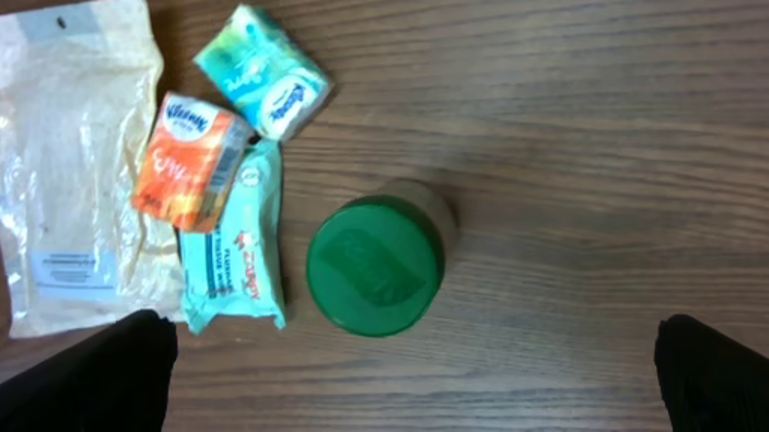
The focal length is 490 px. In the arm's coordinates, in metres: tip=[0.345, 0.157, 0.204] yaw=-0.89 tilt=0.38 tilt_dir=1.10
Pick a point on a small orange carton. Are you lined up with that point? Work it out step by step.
Small orange carton: at (199, 137)
Where the gripper would land: (480, 187)
Error right in the image: about -0.163 m
Error up in the image: about 0.031 m
Image right, in the arm's axes = (cos(yaw), sin(yaw)) = (cos(-0.89), sin(-0.89)) = (0.629, -0.777)
Image up, in the arm's axes = (-sin(yaw), cos(yaw)) = (0.777, 0.629)
Move = error right * image right + error up * image up = -0.163 * (0.629, -0.777) + 0.031 * (0.777, 0.629) = (-0.078, 0.146) m
Goal = tip + move = (0.345, 0.157) + (-0.078, 0.146) = (0.267, 0.303) m
Length of the move = sqrt((-0.078)^2 + 0.146^2) = 0.166 m
Lined up (within 0.02 m)? 0.166 >= 0.02, so no
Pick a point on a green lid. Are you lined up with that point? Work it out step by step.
Green lid: at (373, 264)
Where the gripper would land: (480, 187)
Error right in the image: about -0.045 m
Error up in the image: about -0.025 m
Image right, in the arm's axes = (cos(yaw), sin(yaw)) = (cos(-0.89), sin(-0.89)) = (0.629, -0.777)
Image up, in the arm's axes = (-sin(yaw), cos(yaw)) = (0.777, 0.629)
Move = error right * image right + error up * image up = -0.045 * (0.629, -0.777) + (-0.025) * (0.777, 0.629) = (-0.048, 0.019) m
Goal = tip + move = (0.345, 0.157) + (-0.048, 0.019) = (0.297, 0.176) m
Length of the move = sqrt((-0.048)^2 + 0.019^2) = 0.052 m
Lined up (within 0.02 m)? 0.052 >= 0.02, so no
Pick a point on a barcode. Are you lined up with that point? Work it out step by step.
Barcode: at (229, 154)
Where the gripper would land: (480, 187)
Error right in the image: about -0.149 m
Error up in the image: about 0.021 m
Image right, in the arm's axes = (cos(yaw), sin(yaw)) = (cos(-0.89), sin(-0.89)) = (0.629, -0.777)
Image up, in the arm's axes = (-sin(yaw), cos(yaw)) = (0.777, 0.629)
Move = error right * image right + error up * image up = -0.149 * (0.629, -0.777) + 0.021 * (0.777, 0.629) = (-0.077, 0.129) m
Goal = tip + move = (0.345, 0.157) + (-0.077, 0.129) = (0.268, 0.286) m
Length of the move = sqrt((-0.077)^2 + 0.129^2) = 0.150 m
Lined up (within 0.02 m)? 0.150 >= 0.02, so no
